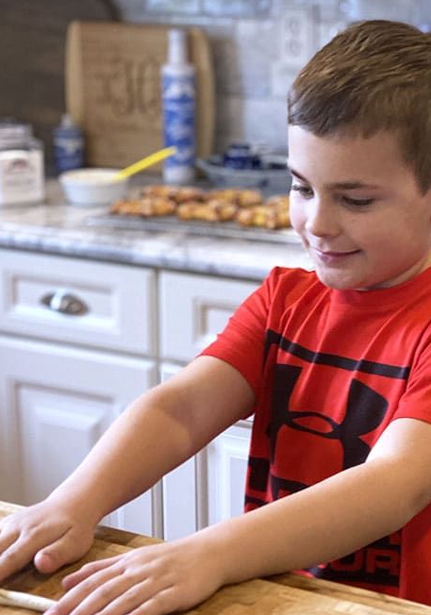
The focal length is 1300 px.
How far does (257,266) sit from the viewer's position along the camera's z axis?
2.07 m

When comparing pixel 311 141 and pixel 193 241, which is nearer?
pixel 311 141

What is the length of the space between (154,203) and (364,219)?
127cm

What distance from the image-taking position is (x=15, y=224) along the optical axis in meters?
2.39

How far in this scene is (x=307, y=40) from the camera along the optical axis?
104 inches

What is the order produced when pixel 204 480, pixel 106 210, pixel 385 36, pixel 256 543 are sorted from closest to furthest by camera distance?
pixel 256 543
pixel 385 36
pixel 204 480
pixel 106 210

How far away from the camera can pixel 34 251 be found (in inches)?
92.3

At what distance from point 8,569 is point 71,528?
2.9 inches

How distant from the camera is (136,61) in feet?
9.21

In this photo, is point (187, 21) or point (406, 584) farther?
point (187, 21)

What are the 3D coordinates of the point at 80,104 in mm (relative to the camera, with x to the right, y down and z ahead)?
(-298, -450, 2897)

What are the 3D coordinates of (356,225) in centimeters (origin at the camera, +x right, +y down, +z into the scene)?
(12, -7, 113)

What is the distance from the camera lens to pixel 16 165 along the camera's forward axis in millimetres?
2525

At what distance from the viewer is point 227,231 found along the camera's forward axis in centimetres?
223

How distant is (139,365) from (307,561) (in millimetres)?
1276

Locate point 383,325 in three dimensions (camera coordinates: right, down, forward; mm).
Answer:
(158, 17, 1219)

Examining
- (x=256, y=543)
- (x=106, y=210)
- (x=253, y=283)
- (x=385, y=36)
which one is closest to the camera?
(x=256, y=543)

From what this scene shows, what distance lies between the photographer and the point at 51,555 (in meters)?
0.98

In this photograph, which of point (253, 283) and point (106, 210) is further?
point (106, 210)

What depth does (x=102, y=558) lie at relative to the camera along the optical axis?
1.00 metres

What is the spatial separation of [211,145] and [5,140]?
43cm

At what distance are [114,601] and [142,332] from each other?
1362 mm

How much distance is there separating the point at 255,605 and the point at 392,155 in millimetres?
416
